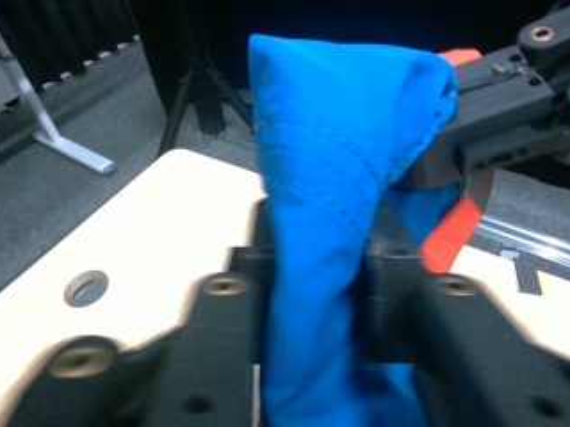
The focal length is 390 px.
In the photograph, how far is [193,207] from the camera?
51.0cm

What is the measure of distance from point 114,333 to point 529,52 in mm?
411

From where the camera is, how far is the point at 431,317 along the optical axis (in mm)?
66

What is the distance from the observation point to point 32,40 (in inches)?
75.14

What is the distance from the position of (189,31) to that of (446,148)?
1428mm

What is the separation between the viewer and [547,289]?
0.40 meters

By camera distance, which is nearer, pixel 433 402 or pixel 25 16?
pixel 433 402

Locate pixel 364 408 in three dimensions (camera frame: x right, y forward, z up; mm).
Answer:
(17, 82, -42)

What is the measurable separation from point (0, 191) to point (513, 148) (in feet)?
6.03

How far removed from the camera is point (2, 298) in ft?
1.41

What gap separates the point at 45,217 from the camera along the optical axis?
1.39 m

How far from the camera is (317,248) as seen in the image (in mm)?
80

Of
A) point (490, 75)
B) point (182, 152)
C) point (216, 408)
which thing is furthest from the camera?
point (182, 152)

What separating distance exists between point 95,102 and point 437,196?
2.16 m

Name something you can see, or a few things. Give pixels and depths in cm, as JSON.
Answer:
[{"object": "blue cloth", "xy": [323, 178], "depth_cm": 9.6}]

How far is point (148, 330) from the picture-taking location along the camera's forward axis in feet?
1.29

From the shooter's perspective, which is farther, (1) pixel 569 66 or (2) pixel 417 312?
(1) pixel 569 66

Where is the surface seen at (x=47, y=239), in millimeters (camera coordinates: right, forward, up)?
(-818, 1315, -89)
